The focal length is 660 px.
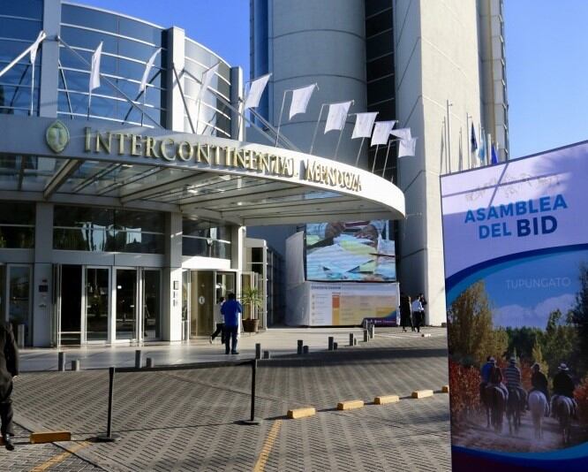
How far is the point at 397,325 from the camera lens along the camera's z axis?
112 ft

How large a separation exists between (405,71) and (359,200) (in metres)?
25.0

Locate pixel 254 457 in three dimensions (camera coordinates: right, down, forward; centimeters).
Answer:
(-44, 248, 734)

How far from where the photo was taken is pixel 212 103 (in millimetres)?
25438

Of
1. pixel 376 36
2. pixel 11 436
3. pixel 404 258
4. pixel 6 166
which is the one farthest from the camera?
pixel 376 36

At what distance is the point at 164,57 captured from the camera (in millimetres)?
23625

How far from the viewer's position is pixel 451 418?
480 centimetres

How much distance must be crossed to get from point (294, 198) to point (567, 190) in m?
16.7

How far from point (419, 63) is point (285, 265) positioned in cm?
1630

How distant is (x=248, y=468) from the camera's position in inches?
271

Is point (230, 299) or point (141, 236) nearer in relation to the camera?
point (230, 299)

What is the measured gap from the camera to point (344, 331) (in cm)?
3098

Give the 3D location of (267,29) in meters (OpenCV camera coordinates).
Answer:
(-2.33, -17.80, 56.59)

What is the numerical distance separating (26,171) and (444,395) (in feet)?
39.9

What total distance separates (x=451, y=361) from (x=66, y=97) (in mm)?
19275

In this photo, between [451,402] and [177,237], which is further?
[177,237]

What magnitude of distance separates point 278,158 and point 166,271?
26.0 ft

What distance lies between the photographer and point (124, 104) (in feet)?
72.7

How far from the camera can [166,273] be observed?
22406 mm

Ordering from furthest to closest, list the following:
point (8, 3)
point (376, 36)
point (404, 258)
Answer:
point (376, 36), point (404, 258), point (8, 3)

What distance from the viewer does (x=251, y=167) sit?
15.7m

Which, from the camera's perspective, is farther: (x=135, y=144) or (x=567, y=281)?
(x=135, y=144)

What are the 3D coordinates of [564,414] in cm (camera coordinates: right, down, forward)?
(168, 110, 407)
